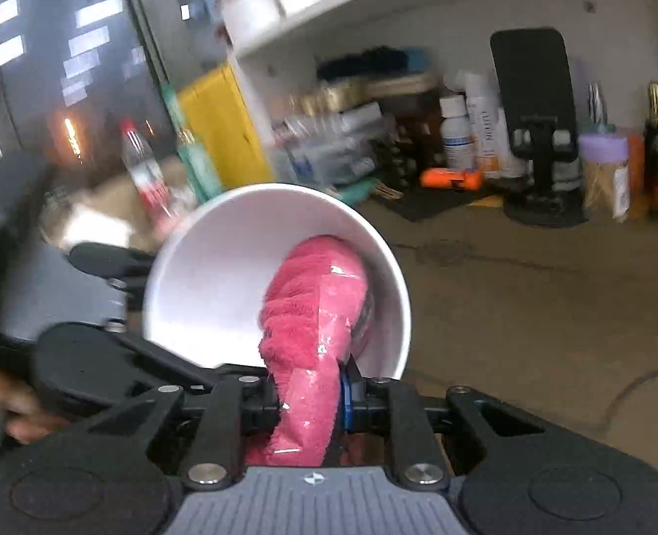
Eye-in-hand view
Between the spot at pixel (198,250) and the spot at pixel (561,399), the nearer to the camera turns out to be the spot at pixel (561,399).
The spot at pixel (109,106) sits 887mm from the camera.
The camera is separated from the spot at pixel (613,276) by 201mm.
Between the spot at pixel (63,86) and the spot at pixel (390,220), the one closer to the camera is the spot at pixel (390,220).
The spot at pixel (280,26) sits 355mm from the camera.
